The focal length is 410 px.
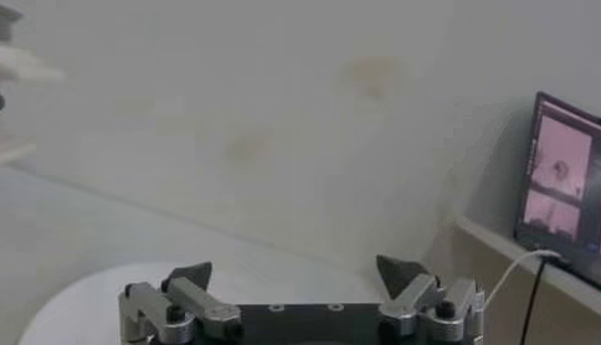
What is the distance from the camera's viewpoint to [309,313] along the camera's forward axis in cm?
16.2

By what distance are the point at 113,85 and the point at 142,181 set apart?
0.151m

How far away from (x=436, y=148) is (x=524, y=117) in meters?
0.179

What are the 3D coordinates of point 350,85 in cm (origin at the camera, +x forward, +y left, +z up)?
(67.1, -8.1, 14.2)

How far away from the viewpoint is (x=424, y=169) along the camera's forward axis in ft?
2.392

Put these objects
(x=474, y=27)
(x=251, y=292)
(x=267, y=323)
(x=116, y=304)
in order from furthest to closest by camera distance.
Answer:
(x=474, y=27), (x=251, y=292), (x=116, y=304), (x=267, y=323)

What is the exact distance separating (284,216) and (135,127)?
0.276 meters

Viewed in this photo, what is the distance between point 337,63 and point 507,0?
31.5 centimetres

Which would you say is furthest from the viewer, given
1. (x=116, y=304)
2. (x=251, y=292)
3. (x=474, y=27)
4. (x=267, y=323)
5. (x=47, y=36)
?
(x=474, y=27)

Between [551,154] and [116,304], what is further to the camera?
[551,154]

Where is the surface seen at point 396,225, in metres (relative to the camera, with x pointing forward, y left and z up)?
(0.737, -0.170, -0.094)

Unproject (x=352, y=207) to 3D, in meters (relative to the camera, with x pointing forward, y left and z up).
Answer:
(0.712, -0.088, -0.061)

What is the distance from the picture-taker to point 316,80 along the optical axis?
0.656 meters

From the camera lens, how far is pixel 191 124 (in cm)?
62.5

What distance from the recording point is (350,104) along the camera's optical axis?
677 mm

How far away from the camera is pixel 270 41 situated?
24.80 inches

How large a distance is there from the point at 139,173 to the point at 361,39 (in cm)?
41.0

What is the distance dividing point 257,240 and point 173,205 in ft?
0.489

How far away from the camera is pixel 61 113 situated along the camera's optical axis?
57.8cm

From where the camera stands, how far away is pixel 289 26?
63.2cm

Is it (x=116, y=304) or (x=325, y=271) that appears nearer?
(x=116, y=304)

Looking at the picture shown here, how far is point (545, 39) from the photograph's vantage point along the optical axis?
0.733 metres

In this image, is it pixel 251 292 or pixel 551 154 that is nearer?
pixel 251 292
